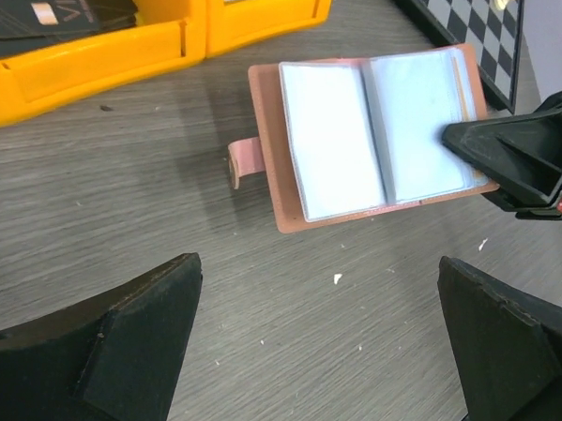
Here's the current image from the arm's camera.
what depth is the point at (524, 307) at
around 8.7 cm
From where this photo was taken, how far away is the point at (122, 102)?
around 26.0 cm
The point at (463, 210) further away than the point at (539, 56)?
no
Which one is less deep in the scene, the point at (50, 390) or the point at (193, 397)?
the point at (50, 390)
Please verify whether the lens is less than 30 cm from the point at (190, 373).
yes
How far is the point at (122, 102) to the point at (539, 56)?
around 65.8 cm
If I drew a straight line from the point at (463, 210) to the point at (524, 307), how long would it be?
around 39.1 cm
